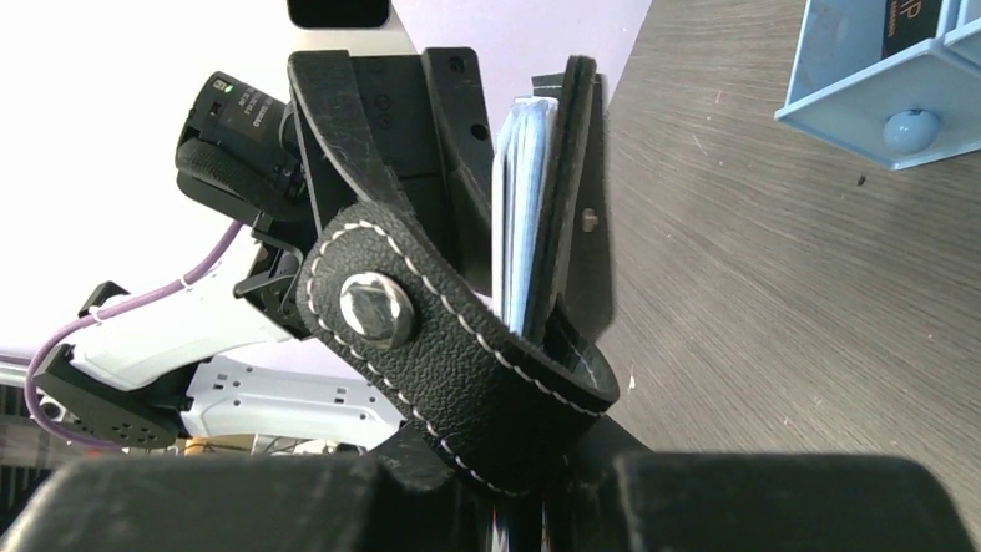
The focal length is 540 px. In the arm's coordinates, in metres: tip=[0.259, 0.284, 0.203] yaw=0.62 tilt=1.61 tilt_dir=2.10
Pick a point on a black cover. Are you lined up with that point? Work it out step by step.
Black cover: at (567, 188)
Where the gripper would land, going straight down: (960, 493)
Offset right in the image ~ 0.063 m (as if seen from straight overhead; perspective puts the point's pixel left of the landing spot)
Offset up in the image ~ -0.014 m (as if seen from straight overhead; perspective puts the point's pixel above the landing spot)
Image right, in the arm's axes = (cos(yaw), sin(yaw)) = (cos(0.62), sin(0.62)) = (0.814, 0.581)
Image up, in the arm's axes = (-sin(yaw), cos(yaw)) = (-0.581, 0.814)
Move = offset right * image right + offset up * image up = 0.063 * (0.814, 0.581) + (-0.014) * (-0.581, 0.814) = (0.059, 0.025) m
New position = tip + move = (0.259, 0.284) + (0.059, 0.025) = (0.318, 0.309) m
Length of the move = sqrt(0.059**2 + 0.025**2) = 0.064 m
Lined up (within 0.02 m)? 0.064 >= 0.02, so no
